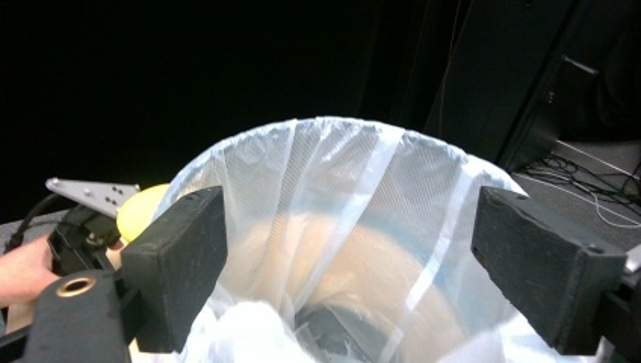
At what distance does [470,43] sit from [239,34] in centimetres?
93.1

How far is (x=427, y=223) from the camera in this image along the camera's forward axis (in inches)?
11.52

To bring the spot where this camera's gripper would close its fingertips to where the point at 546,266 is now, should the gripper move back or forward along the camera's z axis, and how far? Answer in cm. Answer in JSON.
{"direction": "back", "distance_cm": 4.2}

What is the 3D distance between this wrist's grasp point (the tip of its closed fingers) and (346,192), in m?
0.196

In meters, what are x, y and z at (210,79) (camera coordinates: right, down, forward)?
(-0.377, -0.359, 1.139)

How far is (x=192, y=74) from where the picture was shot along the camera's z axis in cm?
109.5

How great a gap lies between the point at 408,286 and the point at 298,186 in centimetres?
14.6

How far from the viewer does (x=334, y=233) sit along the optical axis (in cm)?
32.8

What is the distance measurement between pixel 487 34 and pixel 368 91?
54.9 cm

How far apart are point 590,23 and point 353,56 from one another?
899 mm

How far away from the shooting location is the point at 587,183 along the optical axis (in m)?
1.792

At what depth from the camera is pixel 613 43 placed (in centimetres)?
146.7

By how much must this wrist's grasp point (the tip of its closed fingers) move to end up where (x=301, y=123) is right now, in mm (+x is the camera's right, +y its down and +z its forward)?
(-24, -58, 167)

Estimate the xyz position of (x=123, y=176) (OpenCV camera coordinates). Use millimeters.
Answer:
(-692, -22, 1151)

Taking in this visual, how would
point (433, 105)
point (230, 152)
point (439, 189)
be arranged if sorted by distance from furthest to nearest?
point (433, 105) → point (439, 189) → point (230, 152)

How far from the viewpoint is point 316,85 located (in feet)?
4.638

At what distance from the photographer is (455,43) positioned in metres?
1.368

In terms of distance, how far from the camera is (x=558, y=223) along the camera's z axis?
0.236 feet

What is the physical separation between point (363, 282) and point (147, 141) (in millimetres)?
1038

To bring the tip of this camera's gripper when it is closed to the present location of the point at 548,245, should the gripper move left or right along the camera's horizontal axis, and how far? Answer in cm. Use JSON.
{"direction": "right", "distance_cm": 4.0}

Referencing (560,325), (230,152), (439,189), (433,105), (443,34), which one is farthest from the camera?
(433,105)

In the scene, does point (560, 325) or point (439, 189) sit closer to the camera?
point (560, 325)

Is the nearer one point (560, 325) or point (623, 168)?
point (560, 325)

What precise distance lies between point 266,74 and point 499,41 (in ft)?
3.081

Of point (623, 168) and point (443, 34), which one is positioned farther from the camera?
point (623, 168)

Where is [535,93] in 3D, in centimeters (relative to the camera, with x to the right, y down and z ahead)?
(91.2, -37.6, 136.9)

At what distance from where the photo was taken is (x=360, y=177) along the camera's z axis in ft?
0.979
